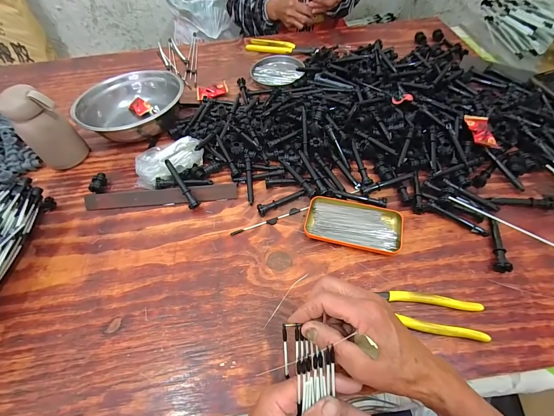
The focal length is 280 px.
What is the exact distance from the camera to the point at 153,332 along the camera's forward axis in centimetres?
37.6

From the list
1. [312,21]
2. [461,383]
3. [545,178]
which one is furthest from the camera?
[312,21]

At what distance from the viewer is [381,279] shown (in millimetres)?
399

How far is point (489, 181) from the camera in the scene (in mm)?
498

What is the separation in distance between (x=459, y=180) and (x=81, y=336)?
0.63 metres

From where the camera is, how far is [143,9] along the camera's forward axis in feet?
5.09

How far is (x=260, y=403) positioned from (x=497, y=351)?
294 mm

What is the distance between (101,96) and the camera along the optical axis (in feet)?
1.99

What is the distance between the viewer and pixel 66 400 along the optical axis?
0.34 meters

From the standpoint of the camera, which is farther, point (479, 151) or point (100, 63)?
point (100, 63)

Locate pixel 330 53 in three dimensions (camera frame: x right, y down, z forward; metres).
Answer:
(0.142, -0.409, 0.738)

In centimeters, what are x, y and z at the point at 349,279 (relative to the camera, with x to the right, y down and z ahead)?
(10.4, 10.2, 40.1)

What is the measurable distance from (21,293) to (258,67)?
684mm

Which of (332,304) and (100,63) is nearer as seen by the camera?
(332,304)

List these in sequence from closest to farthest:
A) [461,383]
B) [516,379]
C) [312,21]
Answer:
[461,383], [516,379], [312,21]

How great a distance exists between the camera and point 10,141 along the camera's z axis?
1.976 ft

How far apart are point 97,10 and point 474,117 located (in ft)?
6.29

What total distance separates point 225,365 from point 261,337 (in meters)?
0.05

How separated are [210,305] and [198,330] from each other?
0.114ft

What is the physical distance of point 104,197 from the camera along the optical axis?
1.632 feet

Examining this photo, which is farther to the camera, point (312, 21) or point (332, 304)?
point (312, 21)

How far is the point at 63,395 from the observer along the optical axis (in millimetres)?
338

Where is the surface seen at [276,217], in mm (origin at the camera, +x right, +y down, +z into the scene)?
(-1, 16, 466)
